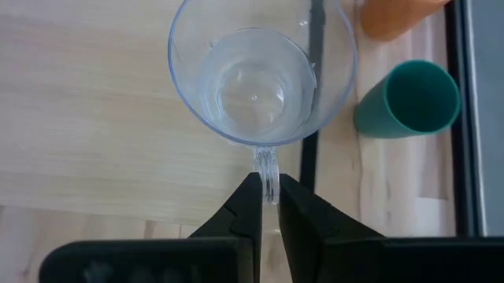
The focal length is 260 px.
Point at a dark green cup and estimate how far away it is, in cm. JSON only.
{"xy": [408, 107], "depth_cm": 31.9}
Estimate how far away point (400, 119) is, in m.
0.336
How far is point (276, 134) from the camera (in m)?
0.173
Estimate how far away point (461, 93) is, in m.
0.353
